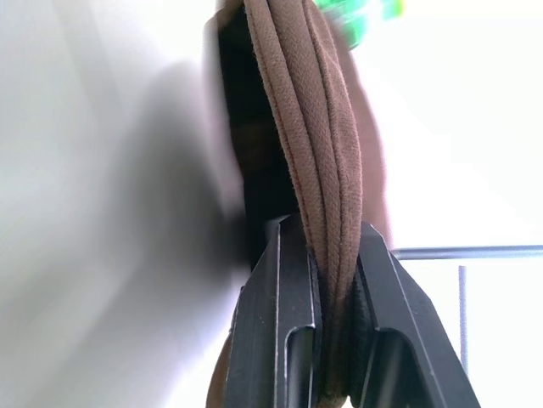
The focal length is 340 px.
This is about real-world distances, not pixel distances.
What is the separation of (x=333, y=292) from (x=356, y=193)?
0.065 feet

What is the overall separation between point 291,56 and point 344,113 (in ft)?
0.052

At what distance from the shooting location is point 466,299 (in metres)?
0.848

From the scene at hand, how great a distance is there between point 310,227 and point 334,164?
13 mm

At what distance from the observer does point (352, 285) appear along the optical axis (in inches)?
2.57

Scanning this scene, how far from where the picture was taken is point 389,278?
6.2 centimetres

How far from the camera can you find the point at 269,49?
66 millimetres

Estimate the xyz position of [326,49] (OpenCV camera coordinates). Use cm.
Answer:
(1.2, -3.2, 6.9)

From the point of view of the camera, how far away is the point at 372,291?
5.9cm

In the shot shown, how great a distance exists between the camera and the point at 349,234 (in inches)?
2.53

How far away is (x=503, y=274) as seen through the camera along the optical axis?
2.688 feet

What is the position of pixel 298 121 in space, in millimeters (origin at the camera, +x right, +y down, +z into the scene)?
(6, -15, 64)

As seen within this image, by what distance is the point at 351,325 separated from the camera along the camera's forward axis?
65mm

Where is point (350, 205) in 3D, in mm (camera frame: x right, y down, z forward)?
(16, 0, 64)

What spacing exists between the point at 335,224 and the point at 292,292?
1.5 cm

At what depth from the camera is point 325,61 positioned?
0.067 meters

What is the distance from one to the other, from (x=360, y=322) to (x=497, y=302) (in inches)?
38.60
